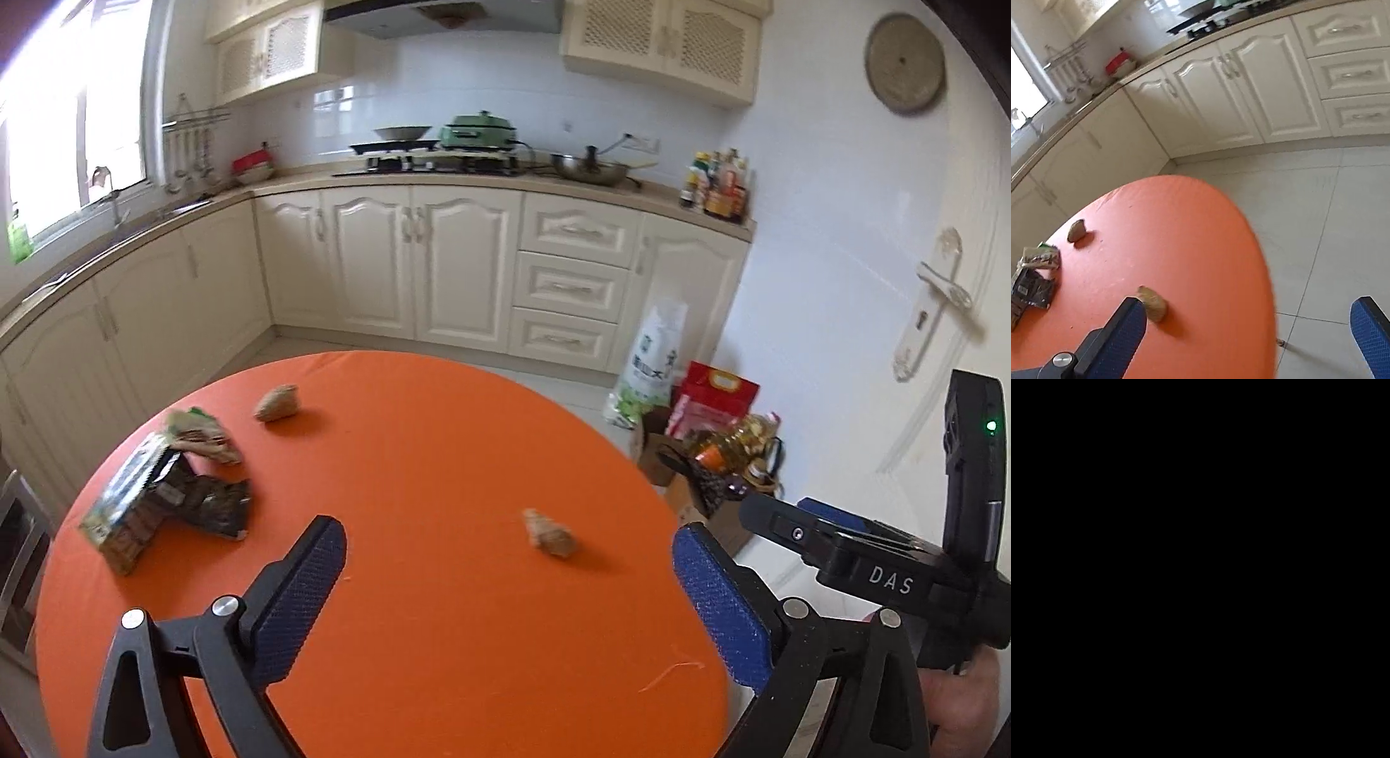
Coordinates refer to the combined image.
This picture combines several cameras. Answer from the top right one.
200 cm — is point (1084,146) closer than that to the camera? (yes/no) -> Yes.
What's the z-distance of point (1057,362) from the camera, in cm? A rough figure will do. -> Approx. 7 cm.
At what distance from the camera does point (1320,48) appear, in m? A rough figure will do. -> Approx. 0.99 m.
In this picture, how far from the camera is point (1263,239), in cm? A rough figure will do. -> Approx. 111 cm.
